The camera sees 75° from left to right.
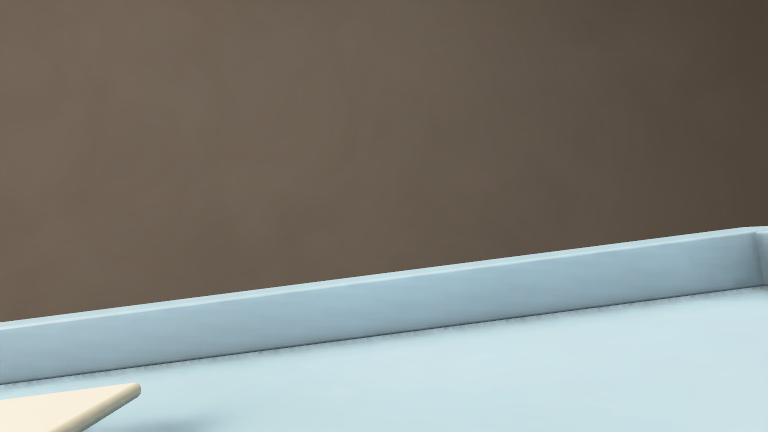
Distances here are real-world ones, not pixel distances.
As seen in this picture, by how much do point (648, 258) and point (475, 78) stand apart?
150.4cm

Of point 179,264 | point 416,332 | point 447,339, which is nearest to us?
point 447,339

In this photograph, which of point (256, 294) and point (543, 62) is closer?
point (256, 294)

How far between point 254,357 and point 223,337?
1.10 inches

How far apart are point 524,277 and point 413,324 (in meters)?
0.07

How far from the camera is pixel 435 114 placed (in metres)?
1.70

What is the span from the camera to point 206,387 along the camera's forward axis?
0.742 feet

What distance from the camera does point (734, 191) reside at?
66.73 inches

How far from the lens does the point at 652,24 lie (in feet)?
5.66

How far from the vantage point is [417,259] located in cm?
167.6

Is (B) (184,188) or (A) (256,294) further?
(B) (184,188)

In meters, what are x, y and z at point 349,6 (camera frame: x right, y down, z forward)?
(-0.119, -0.721, 1.724)

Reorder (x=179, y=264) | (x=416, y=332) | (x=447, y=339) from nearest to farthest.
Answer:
(x=447, y=339) → (x=416, y=332) → (x=179, y=264)

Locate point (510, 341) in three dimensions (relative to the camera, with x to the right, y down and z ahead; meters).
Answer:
(0.061, 0.060, 0.241)

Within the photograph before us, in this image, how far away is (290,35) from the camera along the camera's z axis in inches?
67.61

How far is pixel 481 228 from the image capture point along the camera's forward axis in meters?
1.68

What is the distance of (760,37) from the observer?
1.73m

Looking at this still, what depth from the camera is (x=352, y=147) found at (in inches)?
66.79

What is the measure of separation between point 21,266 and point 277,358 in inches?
71.30

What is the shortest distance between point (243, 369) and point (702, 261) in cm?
27.2

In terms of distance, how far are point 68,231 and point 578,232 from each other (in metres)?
1.71

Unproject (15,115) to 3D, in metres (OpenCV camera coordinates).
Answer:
(-1.248, -0.340, 1.696)

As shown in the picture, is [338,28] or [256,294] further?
[338,28]
